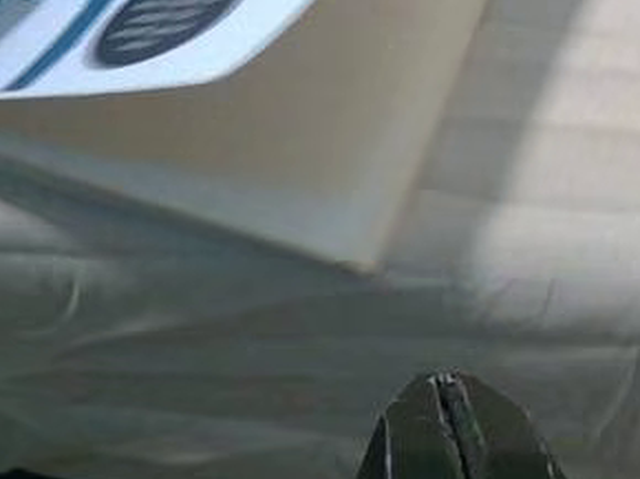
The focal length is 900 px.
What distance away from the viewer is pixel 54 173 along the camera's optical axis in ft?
0.69

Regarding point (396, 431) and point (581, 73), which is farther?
point (581, 73)

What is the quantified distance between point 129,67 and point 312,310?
73 mm

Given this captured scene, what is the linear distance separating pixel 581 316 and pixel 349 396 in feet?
0.23

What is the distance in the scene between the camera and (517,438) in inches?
3.38

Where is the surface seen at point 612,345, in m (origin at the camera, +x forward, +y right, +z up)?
(0.210, 0.070, -0.025)

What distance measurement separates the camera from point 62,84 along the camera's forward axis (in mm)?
179

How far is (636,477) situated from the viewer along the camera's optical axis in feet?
0.83

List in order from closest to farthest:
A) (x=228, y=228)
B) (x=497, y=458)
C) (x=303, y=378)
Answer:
1. (x=497, y=458)
2. (x=228, y=228)
3. (x=303, y=378)

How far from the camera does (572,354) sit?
0.700ft

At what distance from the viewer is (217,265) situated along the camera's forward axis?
21.0 cm

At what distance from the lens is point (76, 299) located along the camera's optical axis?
0.23 m

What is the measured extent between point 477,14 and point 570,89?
31 millimetres

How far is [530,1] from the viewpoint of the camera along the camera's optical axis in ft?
0.77

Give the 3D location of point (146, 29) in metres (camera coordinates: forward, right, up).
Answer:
(0.179, -0.034, 0.041)

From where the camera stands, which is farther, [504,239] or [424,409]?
[504,239]

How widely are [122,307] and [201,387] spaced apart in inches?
1.55

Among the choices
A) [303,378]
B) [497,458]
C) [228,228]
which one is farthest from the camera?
[303,378]

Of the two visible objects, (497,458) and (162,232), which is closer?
(497,458)

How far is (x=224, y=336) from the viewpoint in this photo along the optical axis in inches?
8.97

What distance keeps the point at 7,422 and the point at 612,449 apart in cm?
18.8

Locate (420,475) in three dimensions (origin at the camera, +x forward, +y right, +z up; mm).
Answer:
(80, 9, -21)
